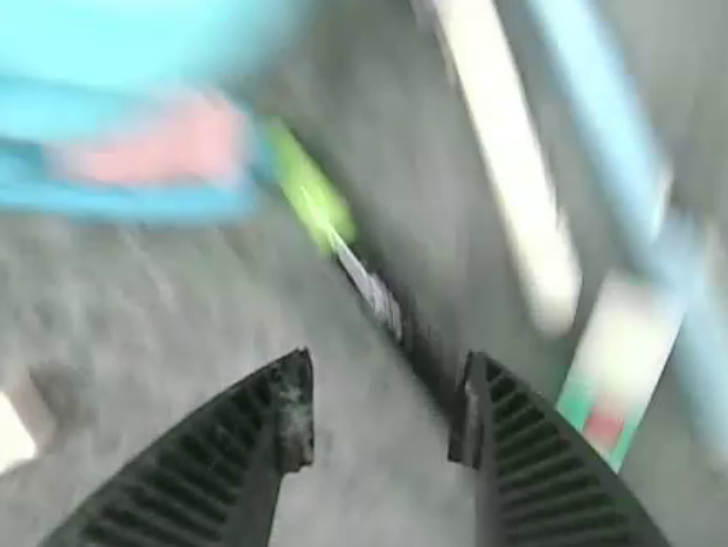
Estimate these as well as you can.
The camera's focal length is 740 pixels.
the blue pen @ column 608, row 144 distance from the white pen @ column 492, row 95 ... 3.1cm
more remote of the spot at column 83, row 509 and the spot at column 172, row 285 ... The spot at column 172, row 285
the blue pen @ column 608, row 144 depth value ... 17.5cm
